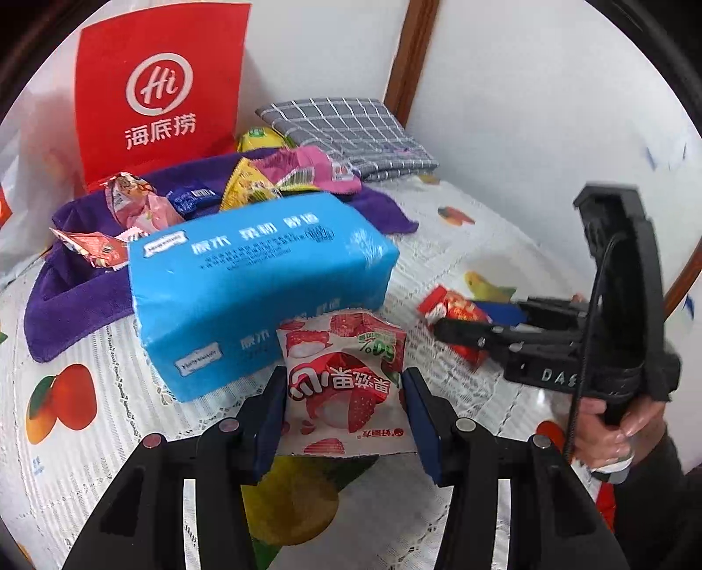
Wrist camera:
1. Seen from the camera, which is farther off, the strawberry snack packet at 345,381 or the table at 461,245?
The table
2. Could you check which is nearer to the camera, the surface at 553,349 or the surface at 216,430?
The surface at 216,430
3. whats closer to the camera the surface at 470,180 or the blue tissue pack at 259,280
The blue tissue pack at 259,280
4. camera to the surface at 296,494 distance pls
4.1 inches
